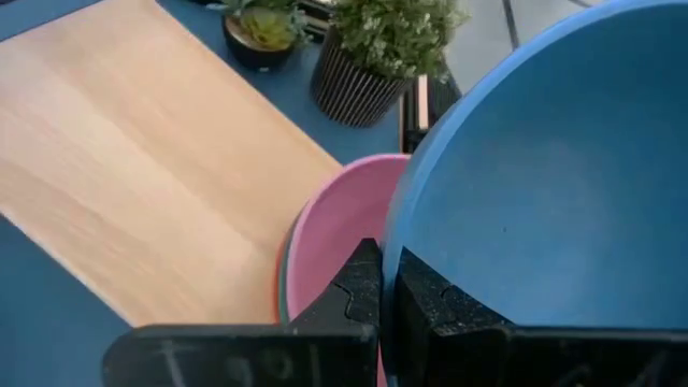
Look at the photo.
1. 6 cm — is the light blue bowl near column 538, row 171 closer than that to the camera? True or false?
False.
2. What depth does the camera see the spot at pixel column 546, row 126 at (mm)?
About 122 mm.
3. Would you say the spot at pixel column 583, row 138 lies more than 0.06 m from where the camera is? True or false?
True.
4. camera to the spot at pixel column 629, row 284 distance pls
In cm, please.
About 14.8 cm.
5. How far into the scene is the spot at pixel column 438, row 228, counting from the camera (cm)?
About 11.7 cm.
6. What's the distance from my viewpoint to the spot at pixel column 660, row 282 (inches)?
About 5.8 in.
